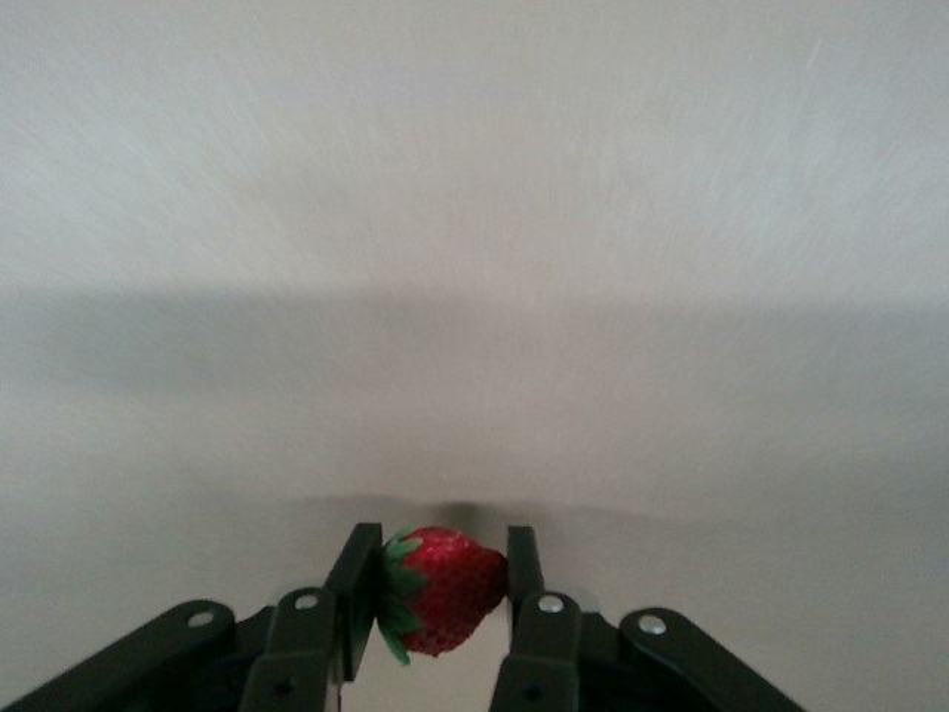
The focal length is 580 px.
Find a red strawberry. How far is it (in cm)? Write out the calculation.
Position in the image: (445, 591)
Endpoints: (442, 527), (442, 653)
Apparent size = 653 - 527 = 126 px
Real size ≈ 2.9 cm
Distance from the camera = focal length * real size / apparent size = 580 * 2.9 / 126 = 13.3 cm
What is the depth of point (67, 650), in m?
0.190
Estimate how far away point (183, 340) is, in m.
0.169
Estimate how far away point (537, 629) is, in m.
0.109
